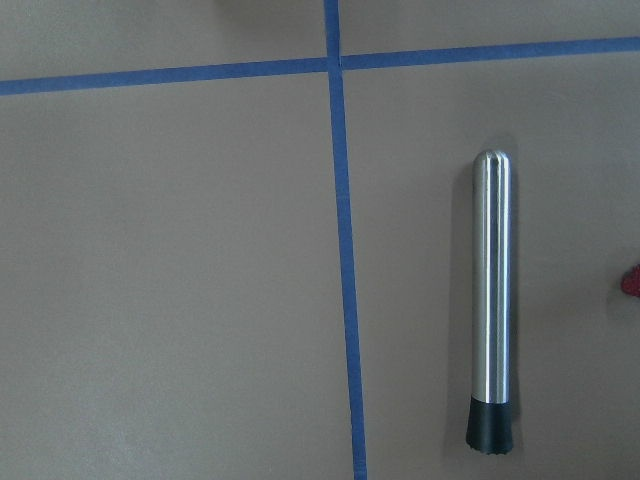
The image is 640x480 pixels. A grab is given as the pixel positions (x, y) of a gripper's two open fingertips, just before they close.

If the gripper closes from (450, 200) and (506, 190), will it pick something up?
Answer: No

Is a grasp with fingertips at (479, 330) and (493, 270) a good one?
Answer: No

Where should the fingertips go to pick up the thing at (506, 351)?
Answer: [[455, 300], [517, 301]]

